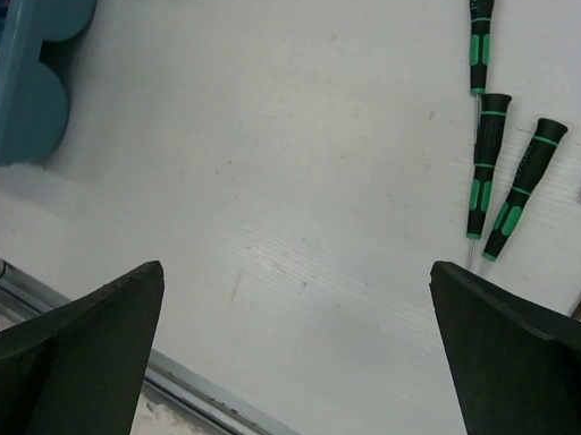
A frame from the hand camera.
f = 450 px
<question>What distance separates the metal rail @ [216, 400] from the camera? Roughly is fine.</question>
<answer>That's 39 centimeters.</answer>
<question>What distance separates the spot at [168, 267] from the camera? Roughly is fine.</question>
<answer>That's 41 centimeters.</answer>
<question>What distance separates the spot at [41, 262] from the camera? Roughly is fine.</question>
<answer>That's 47 centimeters.</answer>
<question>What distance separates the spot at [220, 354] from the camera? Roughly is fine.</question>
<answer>That's 38 centimeters.</answer>
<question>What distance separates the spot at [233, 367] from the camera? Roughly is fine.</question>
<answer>That's 38 centimeters.</answer>
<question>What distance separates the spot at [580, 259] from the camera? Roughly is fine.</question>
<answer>That's 28 centimeters.</answer>
